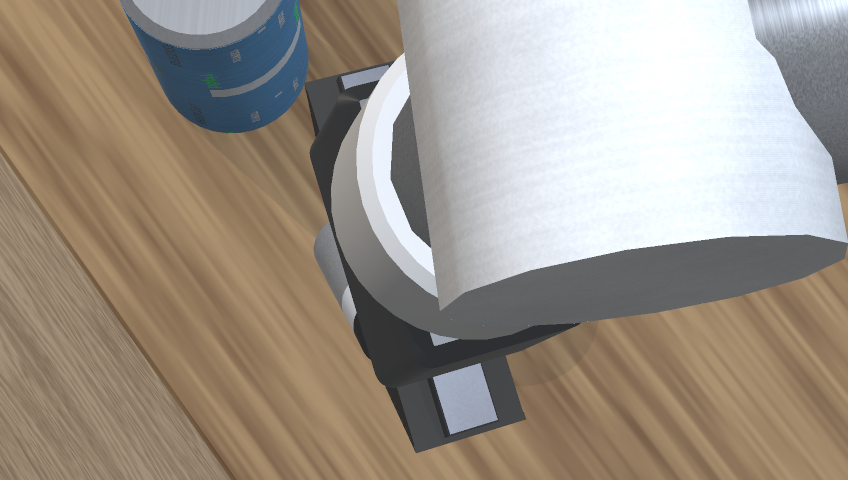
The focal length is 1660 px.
| the point at (12, 313) depth from viewpoint | 165.3 centimeters |
| viewer distance to the point at (409, 325) | 40.3 centimeters |
| the point at (499, 370) z-depth | 47.1 centimeters |
| the point at (270, 27) z-depth | 62.1 centimeters |
| the point at (481, 57) camera distance | 27.1 centimeters |
